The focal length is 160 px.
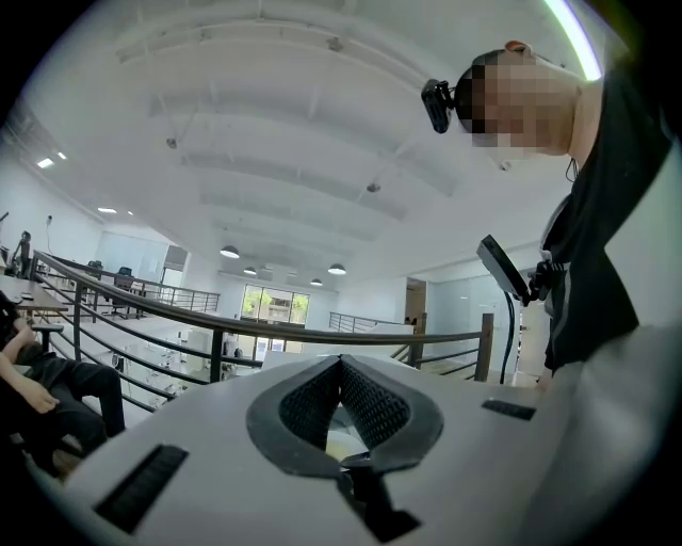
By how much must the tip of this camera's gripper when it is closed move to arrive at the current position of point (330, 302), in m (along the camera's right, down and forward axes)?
(-0.522, 1.411, 8.156)

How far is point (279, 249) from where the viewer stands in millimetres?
6730

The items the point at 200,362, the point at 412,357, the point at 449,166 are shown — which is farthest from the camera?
the point at 200,362

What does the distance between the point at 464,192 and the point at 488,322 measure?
2.695 m

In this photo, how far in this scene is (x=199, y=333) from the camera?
570.4cm

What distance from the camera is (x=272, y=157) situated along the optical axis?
277.1cm

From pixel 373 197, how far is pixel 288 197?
88.79 inches

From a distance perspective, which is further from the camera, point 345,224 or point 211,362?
point 345,224

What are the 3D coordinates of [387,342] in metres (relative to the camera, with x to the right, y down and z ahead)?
(0.425, 0.629, 1.378)

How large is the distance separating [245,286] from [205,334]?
302.0 cm

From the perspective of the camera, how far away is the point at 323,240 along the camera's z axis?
5.984 meters

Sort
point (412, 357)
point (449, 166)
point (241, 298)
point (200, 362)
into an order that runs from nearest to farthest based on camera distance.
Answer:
point (412, 357)
point (449, 166)
point (200, 362)
point (241, 298)

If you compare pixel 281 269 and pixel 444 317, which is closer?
pixel 444 317

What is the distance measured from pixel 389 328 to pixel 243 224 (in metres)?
5.677

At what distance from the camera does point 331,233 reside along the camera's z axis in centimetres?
546.3

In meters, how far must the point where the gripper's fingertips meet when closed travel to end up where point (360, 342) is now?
1.360

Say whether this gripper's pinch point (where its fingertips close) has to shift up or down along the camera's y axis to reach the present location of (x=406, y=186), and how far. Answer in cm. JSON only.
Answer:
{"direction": "up", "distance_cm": 202.3}

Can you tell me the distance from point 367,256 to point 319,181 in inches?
132.99

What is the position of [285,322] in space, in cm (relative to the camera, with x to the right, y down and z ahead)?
(-274.7, 239.3, 754.4)

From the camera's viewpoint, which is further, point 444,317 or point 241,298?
point 241,298

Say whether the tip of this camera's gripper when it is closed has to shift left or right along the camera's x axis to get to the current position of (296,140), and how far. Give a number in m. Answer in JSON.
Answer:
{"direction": "left", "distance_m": 0.811}

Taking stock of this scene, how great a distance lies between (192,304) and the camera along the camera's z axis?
181.93 inches

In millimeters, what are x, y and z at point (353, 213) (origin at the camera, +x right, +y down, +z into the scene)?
(360, -1748, 4484)

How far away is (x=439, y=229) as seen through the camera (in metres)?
3.336

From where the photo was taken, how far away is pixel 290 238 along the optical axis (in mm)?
5880

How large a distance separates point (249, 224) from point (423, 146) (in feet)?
17.945

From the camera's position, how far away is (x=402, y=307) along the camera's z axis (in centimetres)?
481.7
